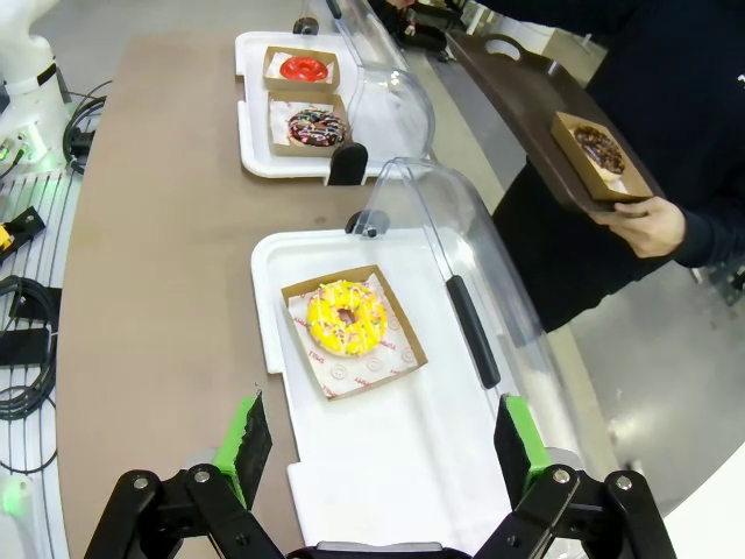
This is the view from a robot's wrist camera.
To get the boxed chocolate donut at [609, 174] sliding away from the yellow donut at [353, 337], which side of it do I hit, left or right, camera view?
Left.

In a frame centered on the boxed chocolate donut at [609, 174] with image x pointing right, is the x coordinate of the red donut at [304, 69] positive or negative?
Negative.

Suppose the wrist-camera picture is spun 180 degrees. Of the dark sprinkled donut at [314, 127] or the yellow donut at [353, 337], which ends up closer to the image's top?
The yellow donut.

